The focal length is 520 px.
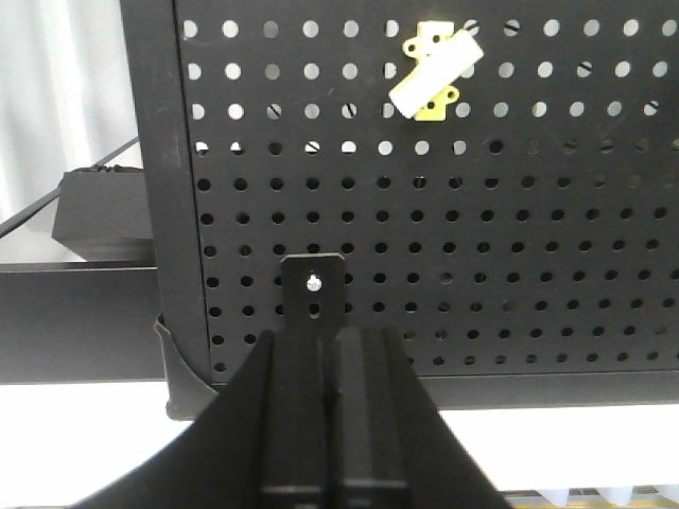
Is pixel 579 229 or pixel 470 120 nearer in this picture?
pixel 470 120

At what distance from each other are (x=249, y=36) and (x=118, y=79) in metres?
0.822

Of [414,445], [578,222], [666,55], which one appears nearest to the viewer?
[414,445]

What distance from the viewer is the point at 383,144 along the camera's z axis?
0.754ft

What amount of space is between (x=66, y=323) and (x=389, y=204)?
19.0 centimetres

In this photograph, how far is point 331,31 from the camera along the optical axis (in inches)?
8.20

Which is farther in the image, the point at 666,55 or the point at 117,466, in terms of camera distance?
the point at 117,466

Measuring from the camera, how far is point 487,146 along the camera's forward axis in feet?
0.744

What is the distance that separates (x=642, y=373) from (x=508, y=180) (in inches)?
5.31

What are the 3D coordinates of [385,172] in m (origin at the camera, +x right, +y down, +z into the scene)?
(0.026, -0.026, 0.230)

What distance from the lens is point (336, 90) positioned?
8.53 inches

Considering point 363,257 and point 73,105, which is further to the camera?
point 73,105

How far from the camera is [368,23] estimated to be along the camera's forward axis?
0.208 metres

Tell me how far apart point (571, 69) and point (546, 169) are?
0.042 metres

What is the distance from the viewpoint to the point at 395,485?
0.066 m

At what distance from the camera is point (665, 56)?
216 mm

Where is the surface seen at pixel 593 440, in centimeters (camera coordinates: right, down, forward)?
(13.5, 10.6, 26.7)

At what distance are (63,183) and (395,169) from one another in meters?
0.190

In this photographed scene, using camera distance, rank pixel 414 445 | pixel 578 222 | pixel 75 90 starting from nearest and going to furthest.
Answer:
pixel 414 445
pixel 578 222
pixel 75 90

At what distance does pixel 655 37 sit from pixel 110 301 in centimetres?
28.5

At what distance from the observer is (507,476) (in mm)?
264

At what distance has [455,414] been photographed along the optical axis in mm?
280

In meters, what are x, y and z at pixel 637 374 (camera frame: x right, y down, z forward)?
(0.162, 0.075, 0.275)
